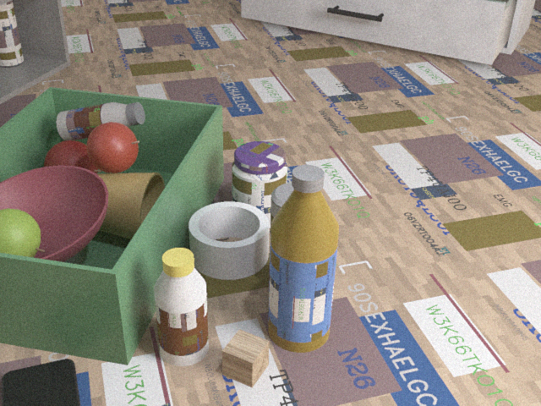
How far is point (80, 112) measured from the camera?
2.970 feet

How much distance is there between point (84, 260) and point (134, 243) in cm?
19.1

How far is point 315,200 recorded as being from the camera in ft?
2.037

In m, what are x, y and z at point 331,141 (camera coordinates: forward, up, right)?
(1.100, 0.102, 0.102)

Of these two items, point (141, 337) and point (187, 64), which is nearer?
point (141, 337)

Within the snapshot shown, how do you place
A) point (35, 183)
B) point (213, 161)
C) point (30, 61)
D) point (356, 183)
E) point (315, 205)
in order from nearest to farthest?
point (315, 205), point (35, 183), point (213, 161), point (356, 183), point (30, 61)

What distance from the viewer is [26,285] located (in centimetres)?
64.7

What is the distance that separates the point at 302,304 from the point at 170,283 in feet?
0.435

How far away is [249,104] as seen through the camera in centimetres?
121.6

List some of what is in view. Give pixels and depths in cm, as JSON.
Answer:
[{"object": "bowl", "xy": [59, 206], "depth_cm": 81.7}]

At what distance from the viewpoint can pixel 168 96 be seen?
1.240 m

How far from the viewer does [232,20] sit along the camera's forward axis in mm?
1619

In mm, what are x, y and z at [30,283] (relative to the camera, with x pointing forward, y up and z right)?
(644, -78, -233)

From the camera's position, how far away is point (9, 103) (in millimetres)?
1197

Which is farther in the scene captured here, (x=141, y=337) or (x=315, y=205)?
(x=141, y=337)

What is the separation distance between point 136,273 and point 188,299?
0.229 feet

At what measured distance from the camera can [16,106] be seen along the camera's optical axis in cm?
118.9
